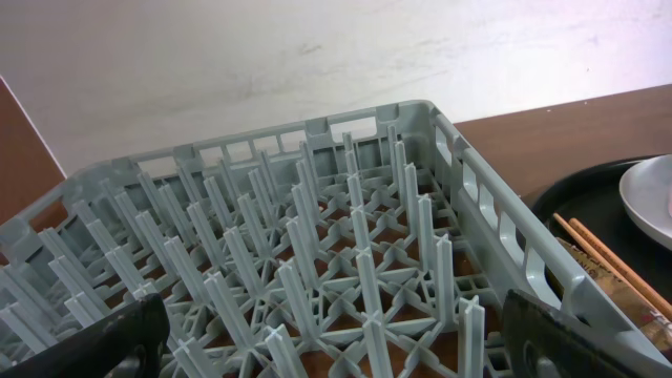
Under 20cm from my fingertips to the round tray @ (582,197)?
Nope
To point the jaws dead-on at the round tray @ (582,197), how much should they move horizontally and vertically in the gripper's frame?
Right by 26.2cm, then down by 9.4cm
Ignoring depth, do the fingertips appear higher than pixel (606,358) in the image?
Yep
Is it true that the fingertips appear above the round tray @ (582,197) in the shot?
Nope
